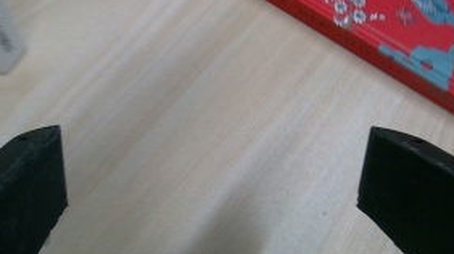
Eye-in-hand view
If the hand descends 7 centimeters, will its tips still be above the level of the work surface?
no

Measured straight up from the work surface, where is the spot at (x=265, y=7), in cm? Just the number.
0.0

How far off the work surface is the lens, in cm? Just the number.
13.6

